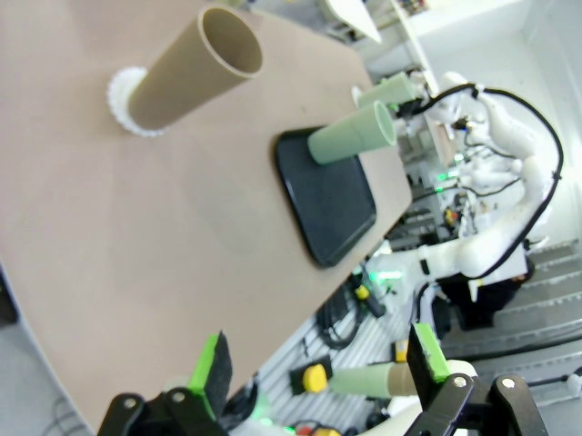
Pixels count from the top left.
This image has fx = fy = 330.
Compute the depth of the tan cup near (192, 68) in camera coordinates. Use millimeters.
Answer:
The camera is 272 mm from the tan cup near (192, 68).
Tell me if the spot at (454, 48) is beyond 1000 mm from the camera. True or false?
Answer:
true
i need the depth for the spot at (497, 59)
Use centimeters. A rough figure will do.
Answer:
I'd estimate 305 cm.
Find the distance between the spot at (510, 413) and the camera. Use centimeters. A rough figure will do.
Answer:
It's roughly 7 cm from the lens.
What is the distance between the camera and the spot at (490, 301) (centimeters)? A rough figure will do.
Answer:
The camera is 280 cm from the spot at (490, 301).
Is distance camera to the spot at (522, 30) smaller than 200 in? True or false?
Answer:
true
